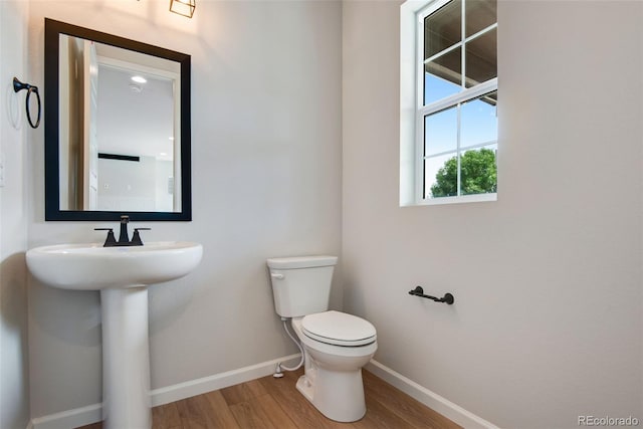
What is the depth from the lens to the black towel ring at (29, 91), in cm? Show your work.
Edge pixels: (14, 77), (37, 128)
Real size across the view ≈ 21.9 cm
Size in pixels = √((37 − 14)² + (128 − 77)²) = 56 px
Focal length ≈ 320 px
Distance from the camera = focal length × real size / size in pixels = 320 × 21.9 / 56 = 125.1 cm
